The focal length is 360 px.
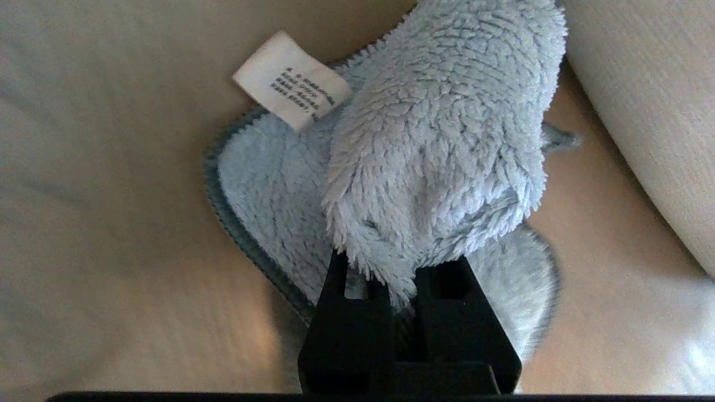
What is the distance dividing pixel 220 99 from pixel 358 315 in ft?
0.393

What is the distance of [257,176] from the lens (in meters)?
0.139

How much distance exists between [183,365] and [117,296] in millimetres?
38

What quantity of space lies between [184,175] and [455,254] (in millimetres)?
118

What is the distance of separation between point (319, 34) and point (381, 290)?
0.131 metres

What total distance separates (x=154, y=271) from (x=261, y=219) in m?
0.053

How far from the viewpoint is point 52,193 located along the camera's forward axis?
0.140 m

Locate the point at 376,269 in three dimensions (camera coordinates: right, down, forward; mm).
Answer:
(5, 16, 92)

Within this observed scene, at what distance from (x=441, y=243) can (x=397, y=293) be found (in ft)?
0.056

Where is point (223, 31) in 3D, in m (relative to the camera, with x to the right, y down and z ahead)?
(-0.060, -0.078, 0.160)

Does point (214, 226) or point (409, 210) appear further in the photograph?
point (214, 226)

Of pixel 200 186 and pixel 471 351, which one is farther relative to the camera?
pixel 200 186

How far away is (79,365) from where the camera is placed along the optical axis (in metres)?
0.138

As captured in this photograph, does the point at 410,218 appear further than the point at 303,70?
No

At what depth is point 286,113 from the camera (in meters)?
0.143

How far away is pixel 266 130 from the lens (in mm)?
142

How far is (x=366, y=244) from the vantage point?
9.3 centimetres

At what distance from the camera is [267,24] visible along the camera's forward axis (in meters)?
0.163

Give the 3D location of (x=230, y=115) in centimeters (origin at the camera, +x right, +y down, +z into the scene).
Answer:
(-5.6, -4.0, 15.8)

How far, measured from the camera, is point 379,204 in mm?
94

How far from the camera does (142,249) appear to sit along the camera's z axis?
0.482ft
